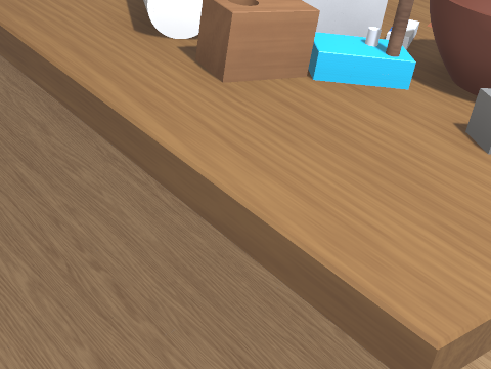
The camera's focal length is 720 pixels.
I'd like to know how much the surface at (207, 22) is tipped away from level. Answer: 90 degrees
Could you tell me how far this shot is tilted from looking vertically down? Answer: 61 degrees
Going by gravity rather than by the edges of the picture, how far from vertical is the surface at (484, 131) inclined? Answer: 0 degrees
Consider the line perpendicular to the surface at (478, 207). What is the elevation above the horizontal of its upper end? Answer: 90 degrees
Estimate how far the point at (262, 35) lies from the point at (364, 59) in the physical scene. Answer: 3 inches
